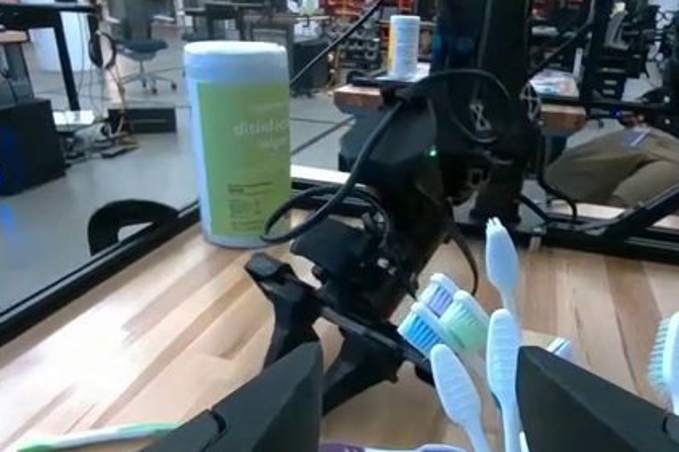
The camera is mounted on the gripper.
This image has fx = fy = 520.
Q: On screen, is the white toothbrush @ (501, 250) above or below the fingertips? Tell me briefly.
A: The white toothbrush @ (501, 250) appears above the fingertips in the picture.
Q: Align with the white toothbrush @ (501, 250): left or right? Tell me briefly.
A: Right, as far as I can tell.
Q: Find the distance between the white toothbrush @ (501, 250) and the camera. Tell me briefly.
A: Approximately 9.0 in.
